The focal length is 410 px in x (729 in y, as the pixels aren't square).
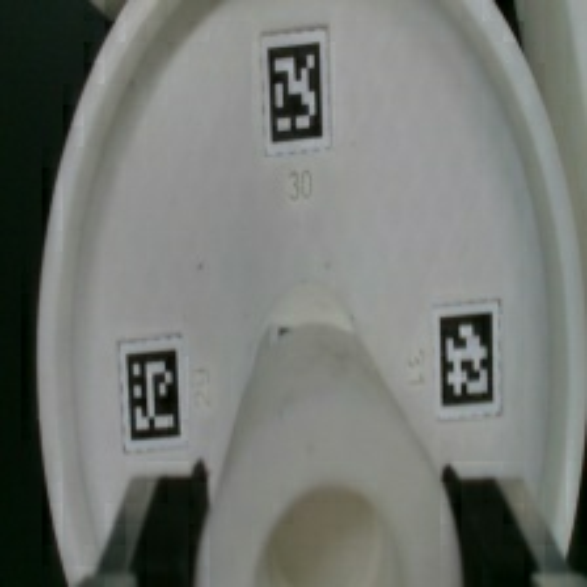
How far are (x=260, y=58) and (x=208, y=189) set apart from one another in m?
0.035

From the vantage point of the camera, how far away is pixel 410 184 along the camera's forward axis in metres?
0.161

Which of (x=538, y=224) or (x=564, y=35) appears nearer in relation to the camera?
(x=564, y=35)

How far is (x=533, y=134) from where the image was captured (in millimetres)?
150

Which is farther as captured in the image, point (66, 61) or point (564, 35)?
point (66, 61)

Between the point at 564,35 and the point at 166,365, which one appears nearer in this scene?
the point at 564,35

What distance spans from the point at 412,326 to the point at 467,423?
31 mm

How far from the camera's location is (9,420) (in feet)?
0.574

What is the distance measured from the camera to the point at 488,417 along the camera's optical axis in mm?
164

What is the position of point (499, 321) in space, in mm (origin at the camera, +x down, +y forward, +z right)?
(7, 163, 79)

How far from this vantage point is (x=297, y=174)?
0.162 m

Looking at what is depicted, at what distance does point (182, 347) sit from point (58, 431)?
0.168ft

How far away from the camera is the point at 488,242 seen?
161 millimetres

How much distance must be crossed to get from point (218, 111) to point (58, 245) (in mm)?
67

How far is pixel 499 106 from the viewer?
158 mm

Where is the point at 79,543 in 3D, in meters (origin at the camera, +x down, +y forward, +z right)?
(0.058, 0.167, -0.087)

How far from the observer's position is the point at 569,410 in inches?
6.00

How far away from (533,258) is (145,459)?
160 millimetres

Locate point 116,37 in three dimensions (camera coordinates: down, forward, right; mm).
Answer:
(-51, 151, -66)

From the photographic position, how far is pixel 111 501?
0.171 metres

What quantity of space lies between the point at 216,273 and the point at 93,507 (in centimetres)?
7.5
